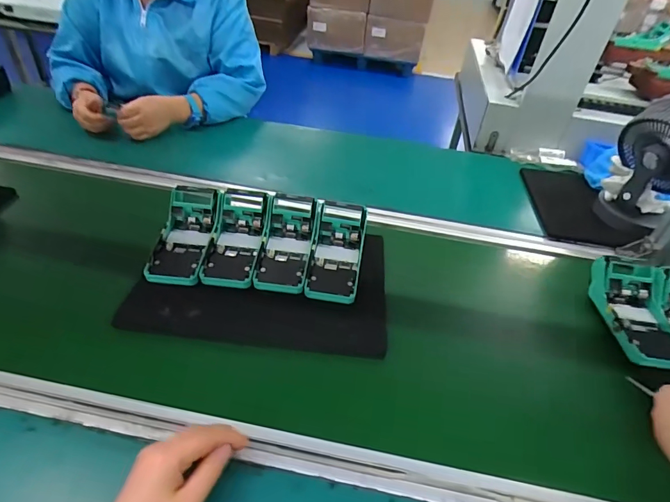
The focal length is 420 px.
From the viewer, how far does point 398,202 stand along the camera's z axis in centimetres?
105.8

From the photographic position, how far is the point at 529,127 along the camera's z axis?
38.32 inches

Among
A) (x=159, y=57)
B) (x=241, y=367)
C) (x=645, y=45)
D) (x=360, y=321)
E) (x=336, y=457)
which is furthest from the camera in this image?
(x=645, y=45)

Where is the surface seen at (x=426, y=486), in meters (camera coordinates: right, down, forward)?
(0.093, 0.239, 0.422)

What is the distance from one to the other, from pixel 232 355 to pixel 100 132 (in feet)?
2.035

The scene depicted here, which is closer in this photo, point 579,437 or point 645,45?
point 579,437

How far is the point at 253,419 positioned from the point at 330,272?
0.787 ft

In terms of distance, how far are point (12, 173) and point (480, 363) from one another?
902 mm

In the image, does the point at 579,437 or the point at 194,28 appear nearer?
the point at 579,437

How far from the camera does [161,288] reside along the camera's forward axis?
22.23 inches

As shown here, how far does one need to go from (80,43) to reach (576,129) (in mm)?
1188

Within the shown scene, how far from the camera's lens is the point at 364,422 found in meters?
0.683

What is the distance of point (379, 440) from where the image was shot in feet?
2.238

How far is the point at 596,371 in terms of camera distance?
0.644m

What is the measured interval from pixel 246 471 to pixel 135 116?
0.741m

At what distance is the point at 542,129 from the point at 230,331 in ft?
2.753

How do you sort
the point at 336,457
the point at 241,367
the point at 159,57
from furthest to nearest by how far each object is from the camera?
the point at 159,57 > the point at 241,367 > the point at 336,457

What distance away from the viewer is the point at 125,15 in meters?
0.974

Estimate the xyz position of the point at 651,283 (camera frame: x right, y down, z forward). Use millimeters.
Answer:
(459, 48, 603)

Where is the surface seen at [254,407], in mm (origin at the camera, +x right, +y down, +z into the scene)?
(-117, 228, 604)

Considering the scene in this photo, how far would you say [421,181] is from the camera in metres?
1.062

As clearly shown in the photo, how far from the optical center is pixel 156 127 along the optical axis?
90.9cm

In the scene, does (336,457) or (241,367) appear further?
(241,367)
